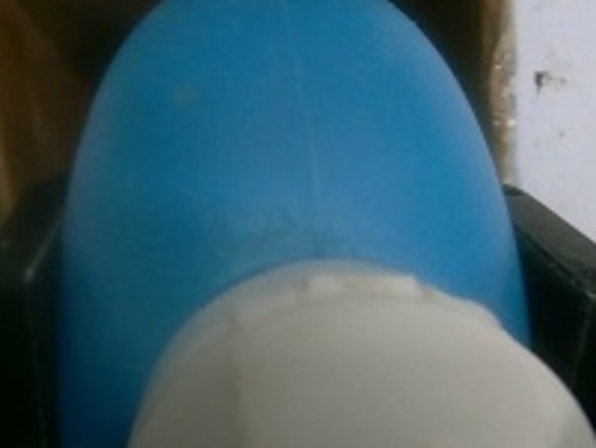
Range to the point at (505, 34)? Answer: About 12.1 cm.
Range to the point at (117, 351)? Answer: About 7.3 cm.
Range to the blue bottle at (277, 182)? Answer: About 7.5 cm.
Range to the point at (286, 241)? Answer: About 7.2 cm.
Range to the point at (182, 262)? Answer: About 7.2 cm.
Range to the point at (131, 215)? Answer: About 7.6 cm.
